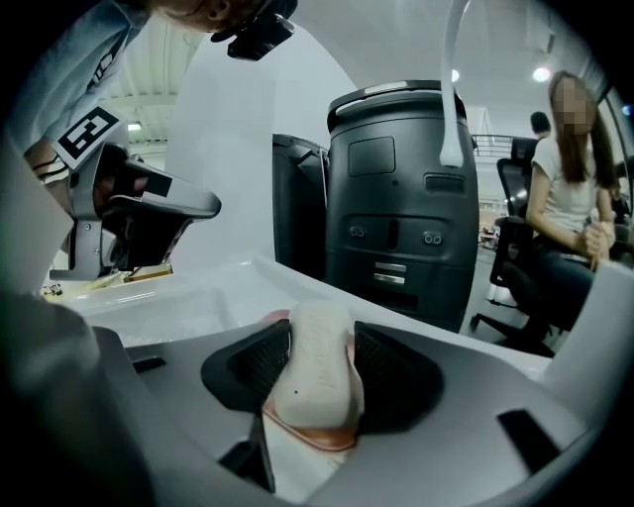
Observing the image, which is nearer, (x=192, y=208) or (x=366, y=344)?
(x=366, y=344)

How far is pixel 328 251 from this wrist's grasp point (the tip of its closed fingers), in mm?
496

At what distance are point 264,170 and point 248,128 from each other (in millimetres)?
103

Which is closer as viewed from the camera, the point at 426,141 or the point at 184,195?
the point at 184,195

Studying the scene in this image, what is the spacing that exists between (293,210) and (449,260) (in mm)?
677

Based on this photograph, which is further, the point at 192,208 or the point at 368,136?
the point at 368,136

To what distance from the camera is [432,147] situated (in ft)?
1.057

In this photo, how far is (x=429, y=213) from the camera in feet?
1.233

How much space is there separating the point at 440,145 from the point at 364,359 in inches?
21.65

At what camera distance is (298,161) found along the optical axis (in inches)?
26.85

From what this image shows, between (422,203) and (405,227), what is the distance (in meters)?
0.087

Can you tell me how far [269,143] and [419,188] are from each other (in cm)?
42.1

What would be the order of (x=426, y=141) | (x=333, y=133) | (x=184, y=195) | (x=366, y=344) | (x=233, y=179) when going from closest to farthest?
(x=366, y=344) < (x=184, y=195) < (x=233, y=179) < (x=426, y=141) < (x=333, y=133)

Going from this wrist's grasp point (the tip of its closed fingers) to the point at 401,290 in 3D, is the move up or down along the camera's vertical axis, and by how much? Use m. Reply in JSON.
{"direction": "down", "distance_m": 0.078}

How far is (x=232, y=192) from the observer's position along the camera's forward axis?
27.8 centimetres

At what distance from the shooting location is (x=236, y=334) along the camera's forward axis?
0.224 feet

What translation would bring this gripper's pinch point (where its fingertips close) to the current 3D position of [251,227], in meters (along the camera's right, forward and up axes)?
(-0.148, 0.220, 0.109)

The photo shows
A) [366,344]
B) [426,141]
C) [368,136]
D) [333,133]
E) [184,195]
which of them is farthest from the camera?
[333,133]

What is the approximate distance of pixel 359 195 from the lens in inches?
18.59

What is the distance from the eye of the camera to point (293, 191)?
0.710 metres

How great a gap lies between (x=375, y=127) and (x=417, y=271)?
48.1 centimetres

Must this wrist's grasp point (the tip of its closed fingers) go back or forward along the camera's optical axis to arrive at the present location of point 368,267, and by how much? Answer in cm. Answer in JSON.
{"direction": "forward", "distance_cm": 39.9}

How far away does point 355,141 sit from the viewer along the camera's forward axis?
431 millimetres

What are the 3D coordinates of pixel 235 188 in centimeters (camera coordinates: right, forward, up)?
(-17.5, 27.9, 13.3)

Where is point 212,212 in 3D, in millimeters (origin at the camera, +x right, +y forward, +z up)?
(-110, 134, 41)

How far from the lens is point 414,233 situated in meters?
0.408

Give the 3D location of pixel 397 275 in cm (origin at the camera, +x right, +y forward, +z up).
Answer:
(26.0, 45.6, -8.0)
